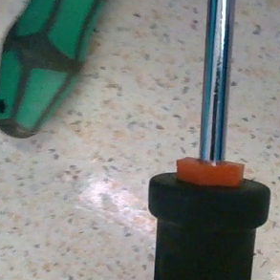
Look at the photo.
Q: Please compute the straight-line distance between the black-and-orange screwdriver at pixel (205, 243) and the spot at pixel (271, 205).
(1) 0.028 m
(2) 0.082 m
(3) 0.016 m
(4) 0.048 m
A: (2) 0.082 m
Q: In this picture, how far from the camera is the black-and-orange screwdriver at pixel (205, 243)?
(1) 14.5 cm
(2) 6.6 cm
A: (2) 6.6 cm
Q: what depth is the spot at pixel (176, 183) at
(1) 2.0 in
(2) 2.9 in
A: (2) 2.9 in
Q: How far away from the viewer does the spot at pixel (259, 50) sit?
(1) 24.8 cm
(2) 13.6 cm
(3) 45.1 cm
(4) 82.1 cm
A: (2) 13.6 cm
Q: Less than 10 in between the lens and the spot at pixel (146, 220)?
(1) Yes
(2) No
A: (1) Yes
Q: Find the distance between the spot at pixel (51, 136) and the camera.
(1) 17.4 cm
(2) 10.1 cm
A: (1) 17.4 cm
